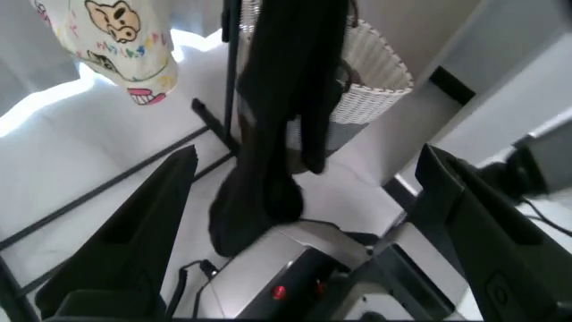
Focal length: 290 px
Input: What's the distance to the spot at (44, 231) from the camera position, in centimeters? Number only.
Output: 81.2
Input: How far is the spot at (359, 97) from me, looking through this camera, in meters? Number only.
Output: 0.741
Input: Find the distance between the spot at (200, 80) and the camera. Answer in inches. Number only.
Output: 46.9
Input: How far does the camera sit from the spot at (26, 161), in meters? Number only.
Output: 0.881
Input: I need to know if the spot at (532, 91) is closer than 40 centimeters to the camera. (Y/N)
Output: N
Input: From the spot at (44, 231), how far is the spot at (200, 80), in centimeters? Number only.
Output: 72.7
